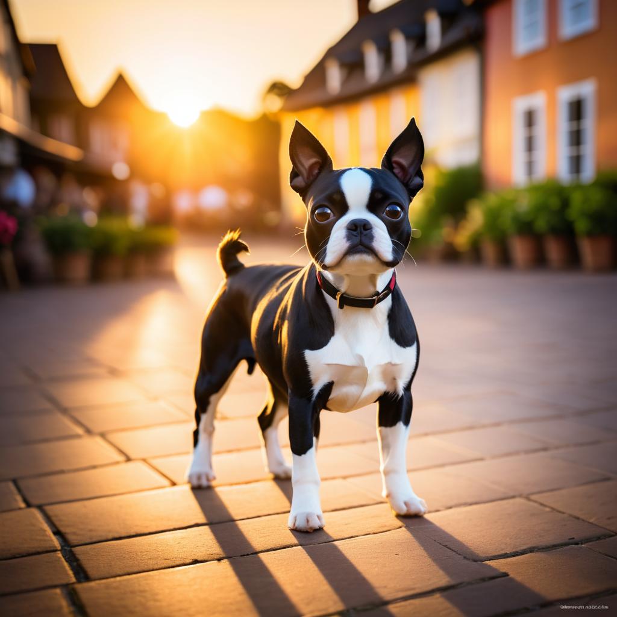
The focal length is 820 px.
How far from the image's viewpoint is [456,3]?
2511cm

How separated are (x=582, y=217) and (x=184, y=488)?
40.9 feet

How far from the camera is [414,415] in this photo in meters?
4.89

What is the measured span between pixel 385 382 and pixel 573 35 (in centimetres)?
1588

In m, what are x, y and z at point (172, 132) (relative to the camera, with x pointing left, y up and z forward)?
(9.21, 11.85, 55.41)

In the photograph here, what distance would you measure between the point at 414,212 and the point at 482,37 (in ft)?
15.1

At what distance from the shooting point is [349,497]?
3428 millimetres

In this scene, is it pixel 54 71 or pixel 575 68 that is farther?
pixel 54 71

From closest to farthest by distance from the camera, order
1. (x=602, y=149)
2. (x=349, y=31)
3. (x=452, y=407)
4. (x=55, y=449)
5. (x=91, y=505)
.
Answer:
(x=91, y=505), (x=55, y=449), (x=452, y=407), (x=602, y=149), (x=349, y=31)

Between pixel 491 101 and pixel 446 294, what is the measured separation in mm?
9961

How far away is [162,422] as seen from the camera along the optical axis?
479cm

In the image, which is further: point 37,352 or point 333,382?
point 37,352

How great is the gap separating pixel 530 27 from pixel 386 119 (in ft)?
37.1

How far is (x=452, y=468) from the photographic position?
3.84 meters

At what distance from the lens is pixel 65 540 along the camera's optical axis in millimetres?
2984

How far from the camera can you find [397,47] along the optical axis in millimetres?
29156

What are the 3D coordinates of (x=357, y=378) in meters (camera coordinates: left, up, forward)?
(-0.17, -0.25, 2.92)

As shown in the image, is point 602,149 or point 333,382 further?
point 602,149

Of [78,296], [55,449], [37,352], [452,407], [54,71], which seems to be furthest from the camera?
[54,71]

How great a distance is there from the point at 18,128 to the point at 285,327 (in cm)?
1846

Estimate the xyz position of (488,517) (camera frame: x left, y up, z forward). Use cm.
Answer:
(-70, -81, 319)

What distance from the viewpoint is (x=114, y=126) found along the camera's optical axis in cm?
5250

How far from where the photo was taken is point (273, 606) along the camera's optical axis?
7.97 ft
